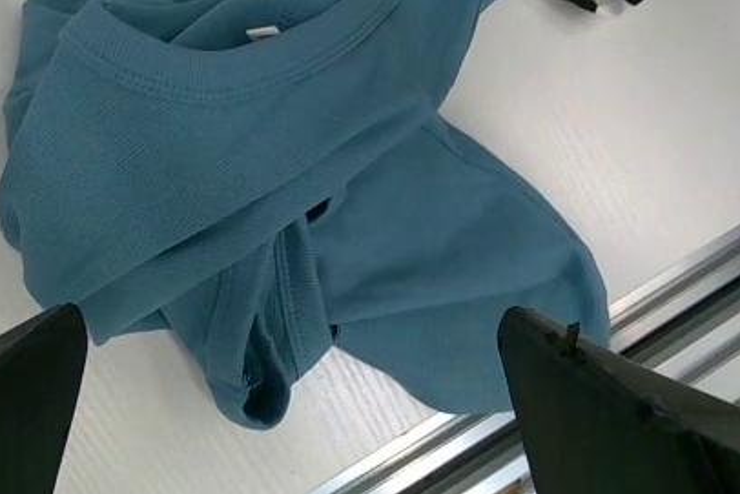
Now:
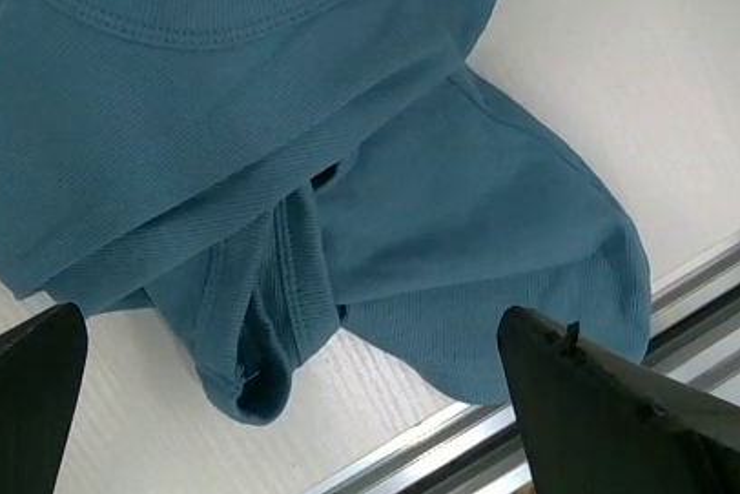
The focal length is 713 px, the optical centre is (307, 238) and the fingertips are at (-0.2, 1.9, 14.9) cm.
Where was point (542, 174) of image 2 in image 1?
[507, 208]
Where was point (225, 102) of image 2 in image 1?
[233, 148]
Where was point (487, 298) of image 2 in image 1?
[463, 318]
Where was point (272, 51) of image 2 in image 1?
[272, 105]
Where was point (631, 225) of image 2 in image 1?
[587, 252]
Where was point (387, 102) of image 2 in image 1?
[371, 147]
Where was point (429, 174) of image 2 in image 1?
[408, 209]
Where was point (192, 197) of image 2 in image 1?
[204, 229]
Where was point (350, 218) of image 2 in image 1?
[340, 247]
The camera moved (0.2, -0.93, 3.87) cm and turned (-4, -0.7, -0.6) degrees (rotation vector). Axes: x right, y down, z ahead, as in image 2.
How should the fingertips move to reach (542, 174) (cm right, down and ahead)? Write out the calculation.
Match in image 1: (507, 208)
Lens distortion: small
Corrected for the turn = (507, 208) rotated by (4, 0.7, 0.6) degrees = (518, 160)
Shift in x = 518 − 542 = -24 px
Pixels from centre = 518 − 307 = 211 px
Depth = (focal length × move right − pixels from centre × move ahead) / shift = (713 × 0.2 − 211 × 3.87) / (-24) = (142.6 − 816.57) / (-24) = -673.97 / (-24) = 28.1 cm
Right of the camera = (x − centre x) × depth / focal length = (542 − 307) × 28.1 / 713 = 9.3 cm
Down from the camera = (y − centre y) × depth / focal length = (174 − 238) × 28.1 / 713 = -2.5 cm
From the fingertips = (right, down, depth) − fingertips = (9.3, -2.5, 28.1) − (-0.2, 1.9, 14.9) = (9.5, -4.4, 13.2) cm
Between the fingers? no
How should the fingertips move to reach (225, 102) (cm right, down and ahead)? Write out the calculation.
Match in image 1: (233, 148)
Lens distortion: small, but the parallax is too slight for a reliable depth
Depth by eye ≈ 21.3 cm
Right of the camera = (x − centre x) × depth / focal length = (225 − 307) × 21.3 / 713 = -2.4 cm
Down from the camera = (y − centre y) × depth / focal length = (102 − 238) × 21.3 / 713 = -4.1 cm
From the fingertips = (right, down, depth) − fingertips = (-2.4, -4.1, 21.3) − (-0.2, 1.9, 14.9) = (-2.2, -6.0, 6.4) cm
Between the fingers? no
